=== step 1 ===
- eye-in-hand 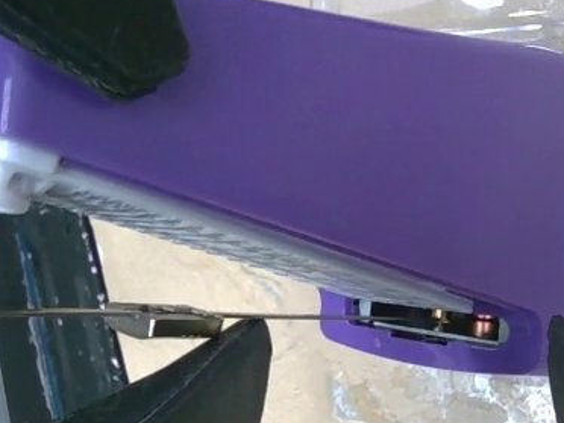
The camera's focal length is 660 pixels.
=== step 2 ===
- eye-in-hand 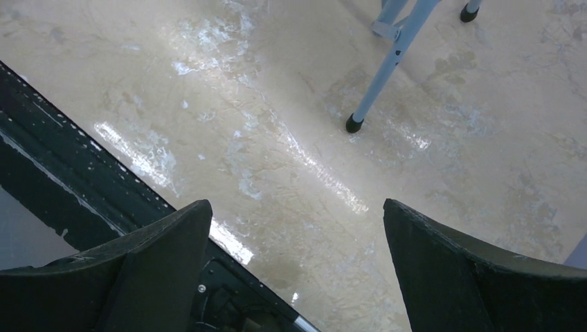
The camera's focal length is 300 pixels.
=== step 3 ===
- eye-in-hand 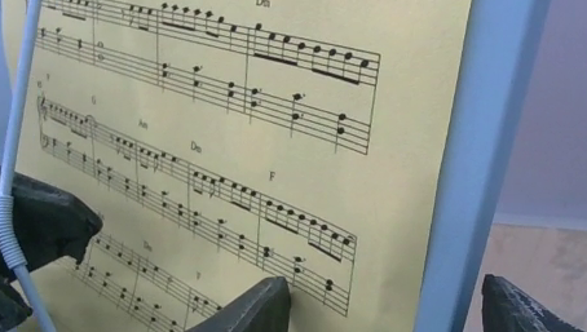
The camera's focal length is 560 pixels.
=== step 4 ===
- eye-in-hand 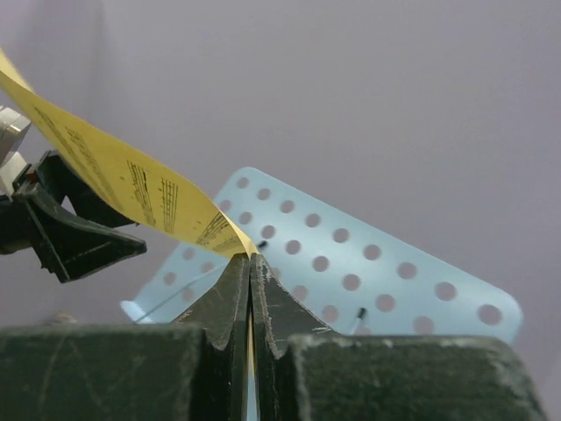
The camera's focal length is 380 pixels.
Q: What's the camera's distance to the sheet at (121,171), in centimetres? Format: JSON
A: {"value_cm": 16.4}
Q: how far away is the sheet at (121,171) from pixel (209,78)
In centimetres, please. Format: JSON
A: {"value_cm": 64.9}
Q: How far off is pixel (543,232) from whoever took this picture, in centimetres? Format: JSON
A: {"value_cm": 59.5}
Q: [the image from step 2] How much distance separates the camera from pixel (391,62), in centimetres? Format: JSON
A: {"value_cm": 26.8}
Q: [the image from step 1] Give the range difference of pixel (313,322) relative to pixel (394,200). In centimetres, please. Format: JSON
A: {"value_cm": 17.6}
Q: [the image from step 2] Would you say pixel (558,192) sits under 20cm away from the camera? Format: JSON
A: {"value": false}
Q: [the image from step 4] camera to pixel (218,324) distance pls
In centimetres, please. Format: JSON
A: {"value_cm": 7.8}
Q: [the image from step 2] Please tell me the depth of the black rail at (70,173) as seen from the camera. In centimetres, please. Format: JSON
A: {"value_cm": 36.9}
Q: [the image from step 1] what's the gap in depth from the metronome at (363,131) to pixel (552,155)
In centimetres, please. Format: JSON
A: {"value_cm": 3.4}
